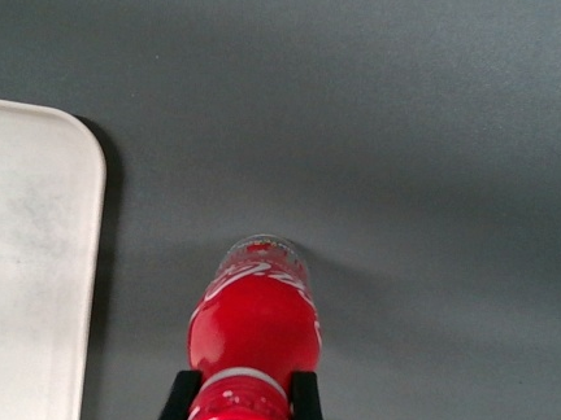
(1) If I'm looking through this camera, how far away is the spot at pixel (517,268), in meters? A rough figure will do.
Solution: 0.30
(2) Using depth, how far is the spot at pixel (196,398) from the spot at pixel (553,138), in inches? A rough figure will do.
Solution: 10
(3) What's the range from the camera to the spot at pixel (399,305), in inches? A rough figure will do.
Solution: 12
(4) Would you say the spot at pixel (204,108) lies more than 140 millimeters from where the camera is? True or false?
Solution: true
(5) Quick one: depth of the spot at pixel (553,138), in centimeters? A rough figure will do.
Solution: 29
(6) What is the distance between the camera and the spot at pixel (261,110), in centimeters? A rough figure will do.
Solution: 29
